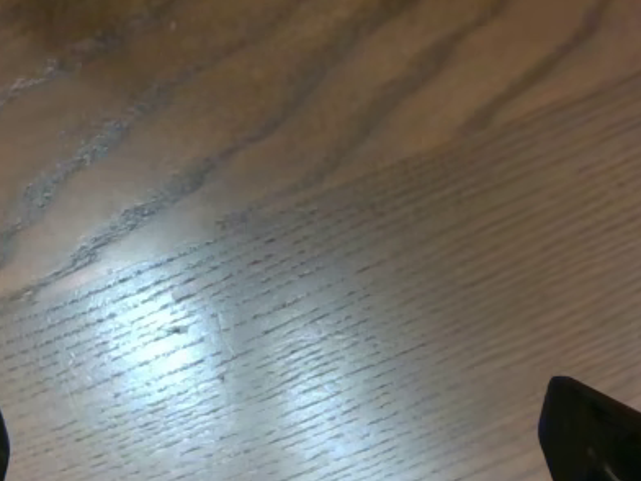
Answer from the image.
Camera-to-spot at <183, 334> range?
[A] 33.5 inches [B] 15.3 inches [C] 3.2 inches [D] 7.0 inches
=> D
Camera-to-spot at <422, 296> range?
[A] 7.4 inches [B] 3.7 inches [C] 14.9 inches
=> A
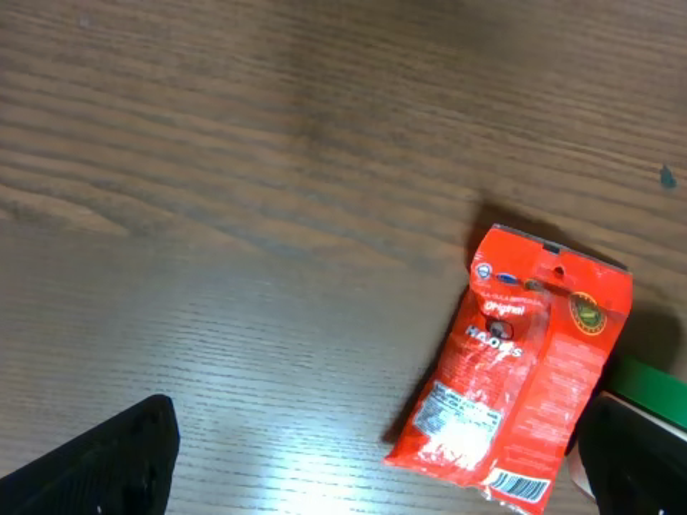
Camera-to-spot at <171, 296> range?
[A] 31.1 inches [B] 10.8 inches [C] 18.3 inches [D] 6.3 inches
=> B
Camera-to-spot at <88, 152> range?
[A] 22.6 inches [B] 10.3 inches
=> B
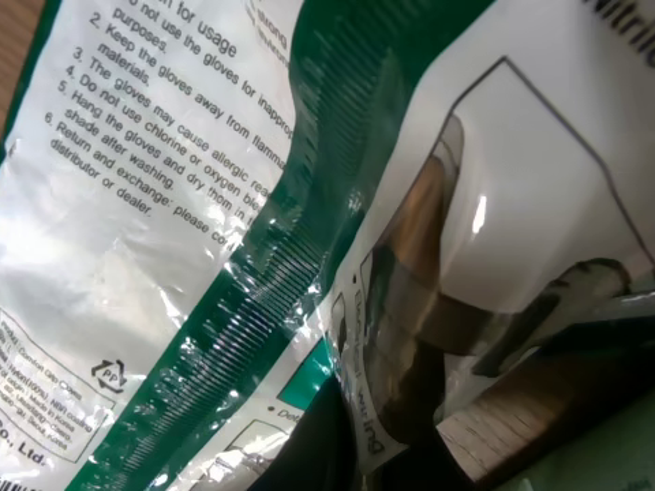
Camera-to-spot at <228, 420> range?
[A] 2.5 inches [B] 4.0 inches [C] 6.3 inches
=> B
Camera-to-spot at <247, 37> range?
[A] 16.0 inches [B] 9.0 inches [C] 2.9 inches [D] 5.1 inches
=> C
